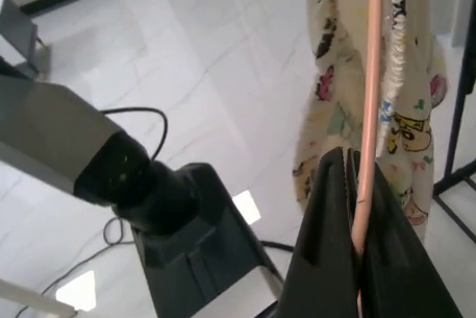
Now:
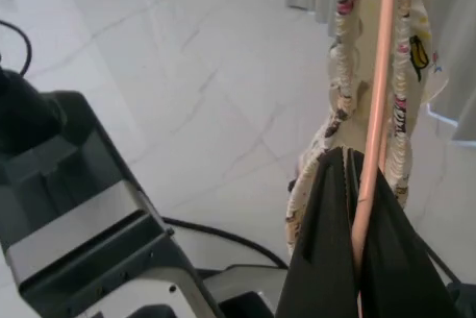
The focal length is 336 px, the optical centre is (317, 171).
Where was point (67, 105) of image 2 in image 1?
[200, 181]
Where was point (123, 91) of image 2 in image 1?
[234, 120]
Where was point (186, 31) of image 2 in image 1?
[284, 53]
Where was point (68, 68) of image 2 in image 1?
[188, 103]
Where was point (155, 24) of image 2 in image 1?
[256, 50]
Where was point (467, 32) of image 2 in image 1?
out of view
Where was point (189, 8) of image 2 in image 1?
[284, 29]
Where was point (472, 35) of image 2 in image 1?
out of view
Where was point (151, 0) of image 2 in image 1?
[250, 27]
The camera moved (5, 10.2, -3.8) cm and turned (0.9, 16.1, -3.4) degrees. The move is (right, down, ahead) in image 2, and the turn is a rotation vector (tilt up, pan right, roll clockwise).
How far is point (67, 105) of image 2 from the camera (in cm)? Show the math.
In image 1: (200, 181)
Lens distortion: too large to triangulate
Depth ≈ 46.4 cm
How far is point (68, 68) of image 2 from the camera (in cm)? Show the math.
In image 1: (188, 103)
Lens distortion: too large to triangulate
Depth ≈ 157.7 cm
